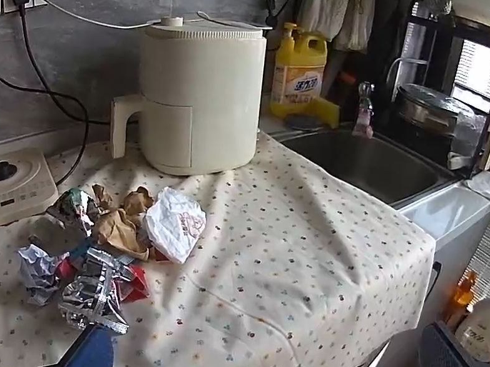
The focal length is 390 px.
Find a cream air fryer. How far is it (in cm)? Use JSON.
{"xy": [202, 100], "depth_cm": 58.6}
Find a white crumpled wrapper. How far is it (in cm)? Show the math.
Location: (175, 224)
Edges: (149, 208), (197, 240)
Size in the image = sqrt((197 - 149)^2 + (240 - 208)^2) = 58 px
True size ≈ 7.5 cm
Distance from the camera = focal length * true size / size in the image = 390 * 7.5 / 58 = 50.4 cm
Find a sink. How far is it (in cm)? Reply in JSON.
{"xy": [365, 163], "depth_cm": 97.2}
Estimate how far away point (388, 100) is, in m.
0.936
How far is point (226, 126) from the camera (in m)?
0.634
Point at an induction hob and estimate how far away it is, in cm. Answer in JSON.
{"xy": [5, 191], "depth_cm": 52.3}
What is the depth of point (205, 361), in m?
0.363
